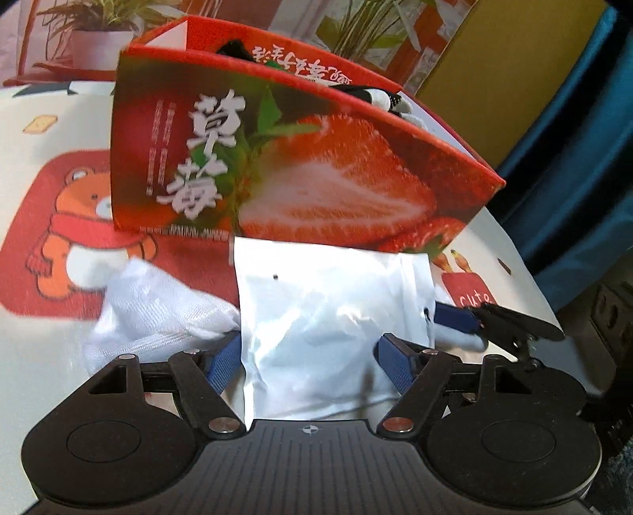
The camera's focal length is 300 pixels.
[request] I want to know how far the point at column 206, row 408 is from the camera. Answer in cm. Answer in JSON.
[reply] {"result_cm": 6.6}
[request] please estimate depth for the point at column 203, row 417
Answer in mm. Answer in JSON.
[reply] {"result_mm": 62}
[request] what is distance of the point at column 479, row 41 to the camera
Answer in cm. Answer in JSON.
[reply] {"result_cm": 46.2}
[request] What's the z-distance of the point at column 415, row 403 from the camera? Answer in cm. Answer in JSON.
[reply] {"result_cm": 6.7}
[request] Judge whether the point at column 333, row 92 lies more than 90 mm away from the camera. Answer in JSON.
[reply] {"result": true}
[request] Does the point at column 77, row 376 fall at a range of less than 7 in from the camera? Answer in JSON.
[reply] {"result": true}
